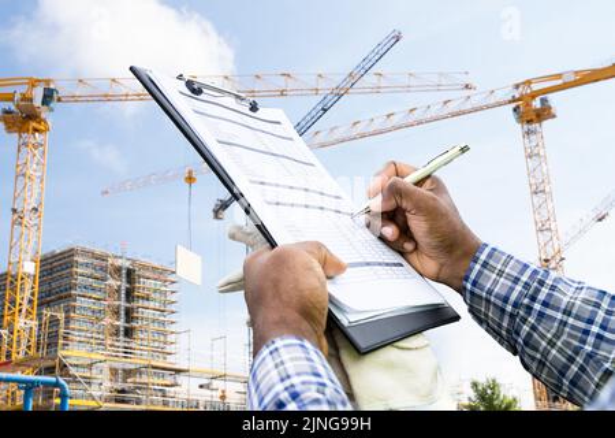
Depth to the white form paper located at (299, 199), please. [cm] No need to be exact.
81 cm
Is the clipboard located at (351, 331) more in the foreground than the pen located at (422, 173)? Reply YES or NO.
YES
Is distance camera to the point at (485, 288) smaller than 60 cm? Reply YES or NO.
NO
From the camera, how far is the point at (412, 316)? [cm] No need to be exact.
73 cm
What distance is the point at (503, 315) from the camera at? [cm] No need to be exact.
80 cm
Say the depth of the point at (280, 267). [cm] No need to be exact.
66 cm
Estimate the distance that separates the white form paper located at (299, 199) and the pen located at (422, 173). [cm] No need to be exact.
13 cm
